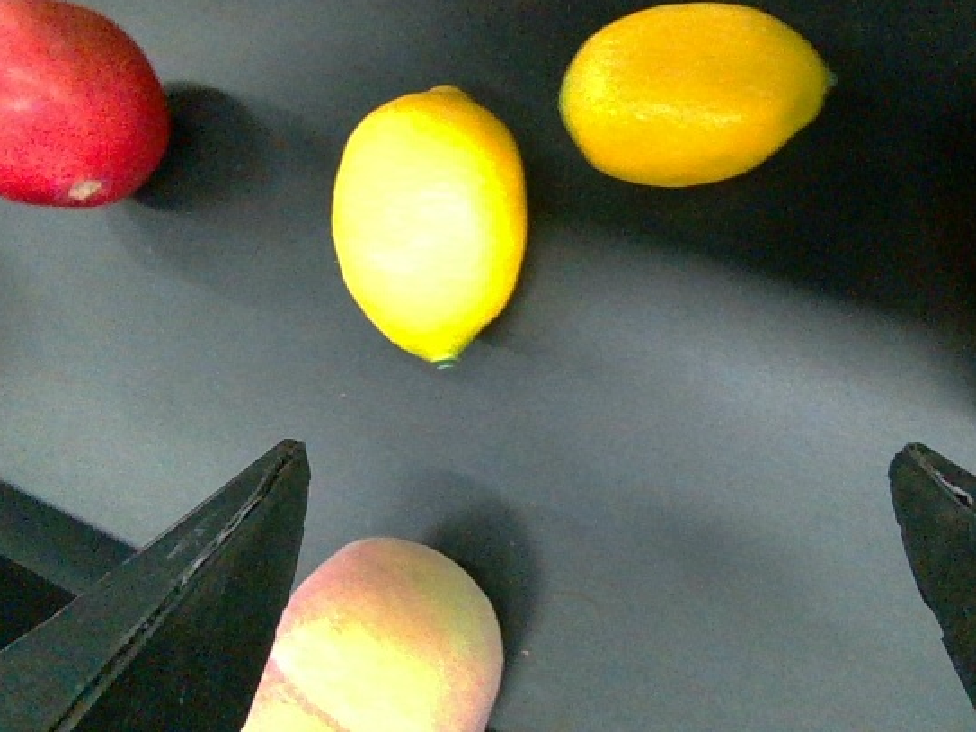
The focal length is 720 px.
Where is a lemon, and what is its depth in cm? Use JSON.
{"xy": [430, 220], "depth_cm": 21.9}
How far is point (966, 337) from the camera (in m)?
0.23
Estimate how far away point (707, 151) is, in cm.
21.6
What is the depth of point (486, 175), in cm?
22.5
